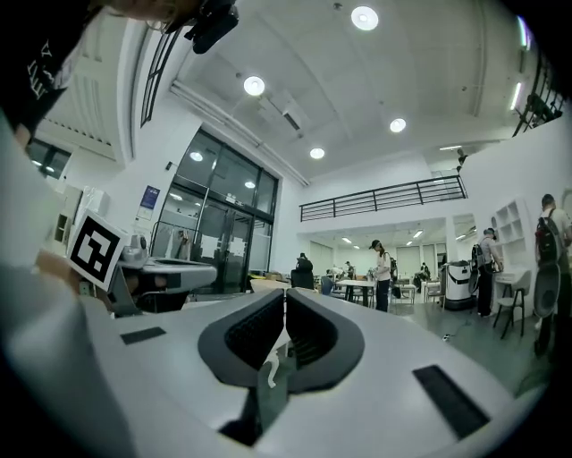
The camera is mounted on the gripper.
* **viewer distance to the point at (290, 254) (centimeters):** 521
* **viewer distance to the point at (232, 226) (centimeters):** 386
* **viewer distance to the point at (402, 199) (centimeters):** 359
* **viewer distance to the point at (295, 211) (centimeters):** 578
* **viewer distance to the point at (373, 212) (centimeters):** 405
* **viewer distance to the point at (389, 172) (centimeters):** 405
